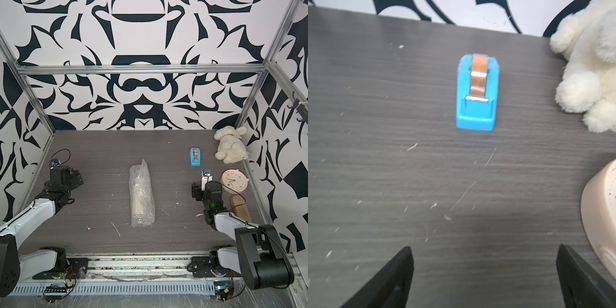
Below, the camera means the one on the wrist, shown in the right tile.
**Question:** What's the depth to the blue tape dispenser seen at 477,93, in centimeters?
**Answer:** 21.8

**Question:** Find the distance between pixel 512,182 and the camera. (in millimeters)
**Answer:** 185

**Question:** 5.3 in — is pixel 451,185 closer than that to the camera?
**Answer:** No.

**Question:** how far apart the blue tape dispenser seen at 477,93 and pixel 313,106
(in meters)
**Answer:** 0.206

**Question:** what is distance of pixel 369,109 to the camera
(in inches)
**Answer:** 9.7

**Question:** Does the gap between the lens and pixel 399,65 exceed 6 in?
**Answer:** Yes.

